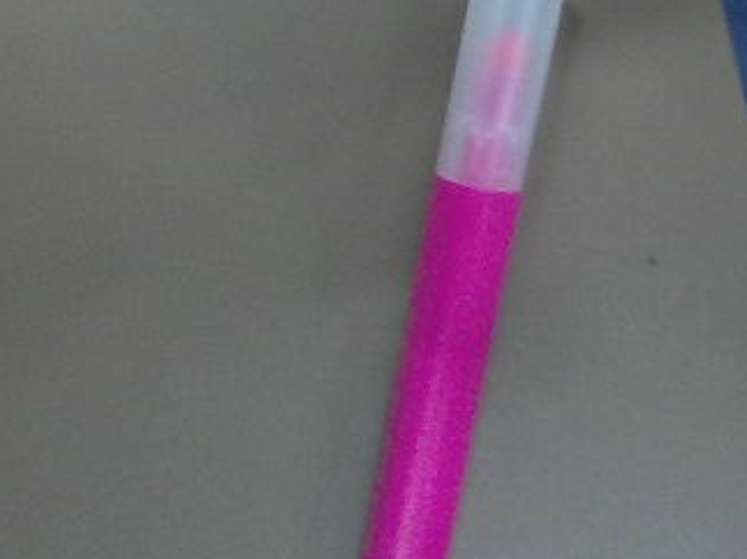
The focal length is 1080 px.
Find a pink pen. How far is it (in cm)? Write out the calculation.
Location: (512, 24)
Endpoints: (405, 336), (489, 352)
Size in pixels = √((489 - 405)² + (352 - 336)²) = 86 px
Actual size ≈ 1.5 cm
Distance = focal length × actual size / size in pixels = 1080 × 1.5 / 86 = 18.8 cm
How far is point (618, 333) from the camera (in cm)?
19.0
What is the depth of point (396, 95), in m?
0.188
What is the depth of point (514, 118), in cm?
17.6
